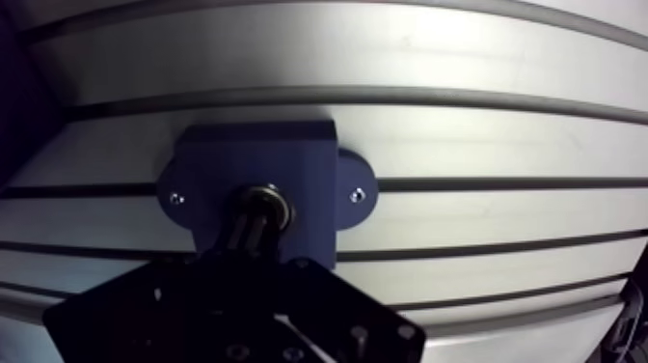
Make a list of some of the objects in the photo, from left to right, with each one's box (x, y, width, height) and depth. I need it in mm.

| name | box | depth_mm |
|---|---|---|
| silver screw | [170, 192, 15, 14] | 191 |
| metal ring | [244, 184, 49, 47] | 171 |
| silver screw | [349, 187, 17, 17] | 192 |
| silver screw | [397, 324, 19, 16] | 96 |

